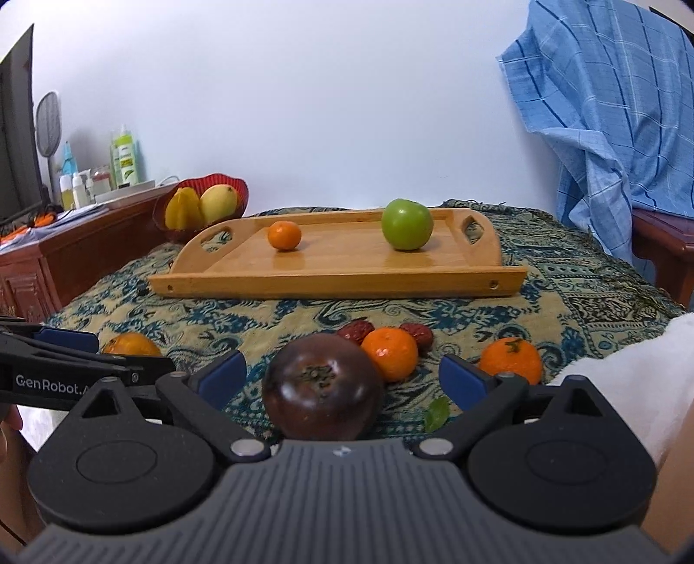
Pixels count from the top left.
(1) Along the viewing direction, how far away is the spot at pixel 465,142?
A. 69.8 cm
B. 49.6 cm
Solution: A
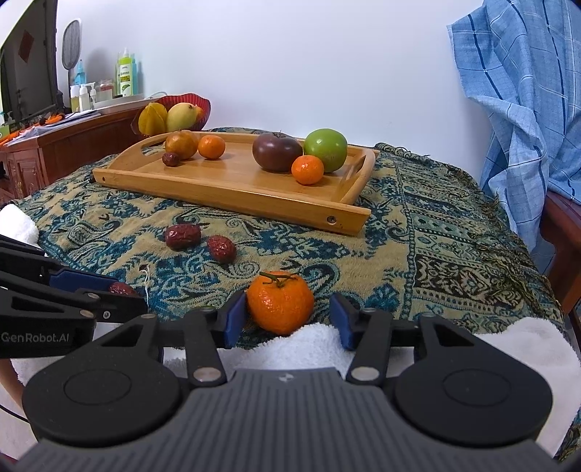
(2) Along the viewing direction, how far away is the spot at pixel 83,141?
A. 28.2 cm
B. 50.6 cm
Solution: B
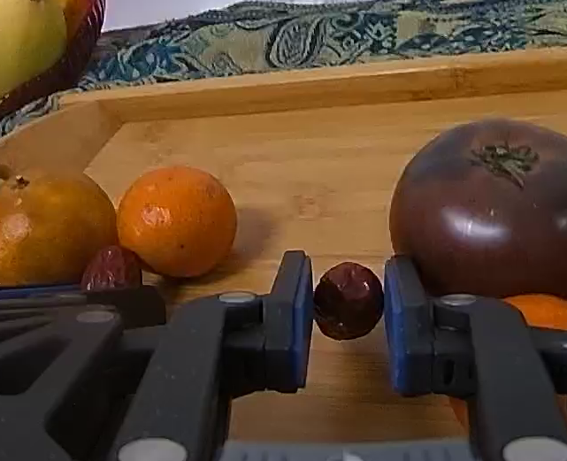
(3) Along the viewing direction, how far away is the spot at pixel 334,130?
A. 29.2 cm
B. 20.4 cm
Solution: A
